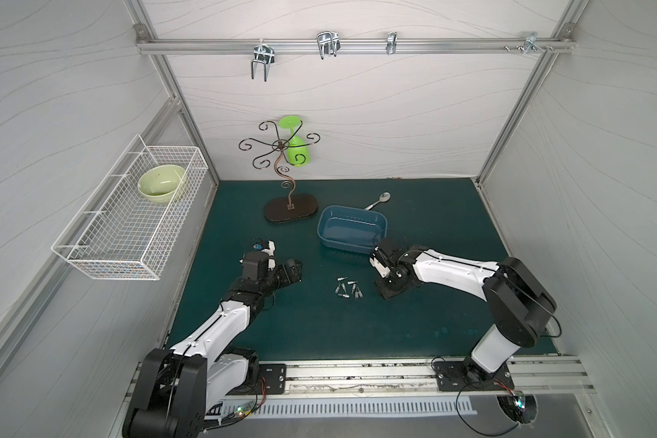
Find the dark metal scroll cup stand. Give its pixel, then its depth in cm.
(280, 211), 109.3 cm
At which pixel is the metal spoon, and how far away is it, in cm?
(385, 196), 116.3 cm
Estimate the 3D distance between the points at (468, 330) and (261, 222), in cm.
80.7
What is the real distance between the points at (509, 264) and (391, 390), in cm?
48.6
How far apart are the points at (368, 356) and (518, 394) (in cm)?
39.4
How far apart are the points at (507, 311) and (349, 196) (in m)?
0.77
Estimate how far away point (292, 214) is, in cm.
111.1
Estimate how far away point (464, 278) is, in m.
0.53
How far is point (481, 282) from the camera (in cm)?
49.9
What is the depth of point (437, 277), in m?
0.60
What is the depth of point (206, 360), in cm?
43.1
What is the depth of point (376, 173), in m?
1.25
